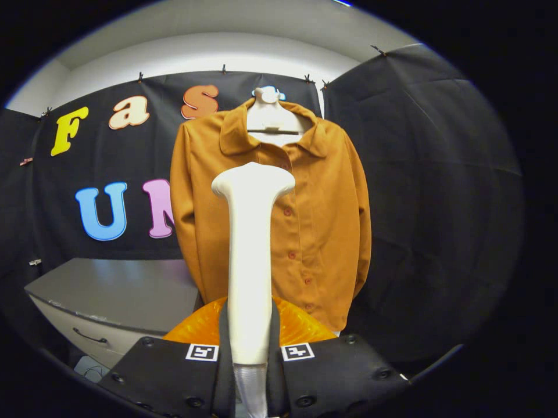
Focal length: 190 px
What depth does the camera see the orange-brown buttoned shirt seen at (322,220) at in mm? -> 394
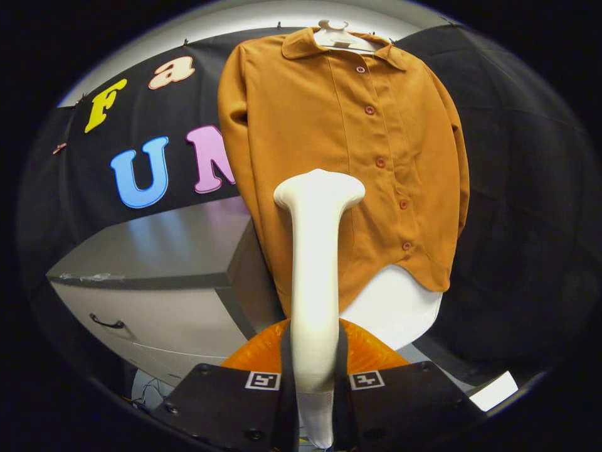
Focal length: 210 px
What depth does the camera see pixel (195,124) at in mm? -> 675
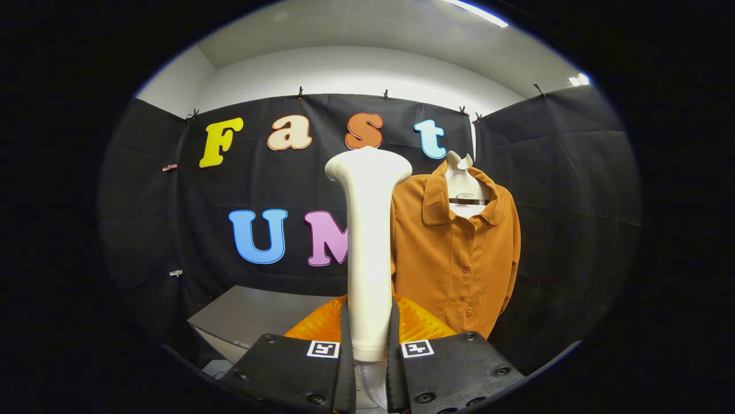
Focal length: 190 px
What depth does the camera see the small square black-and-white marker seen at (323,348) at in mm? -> 60
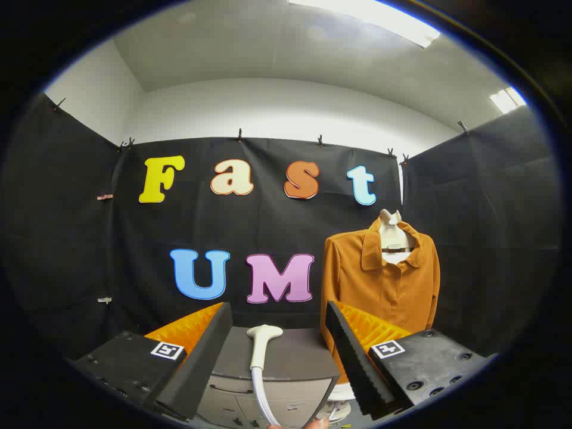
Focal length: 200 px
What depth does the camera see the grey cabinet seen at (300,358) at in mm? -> 400
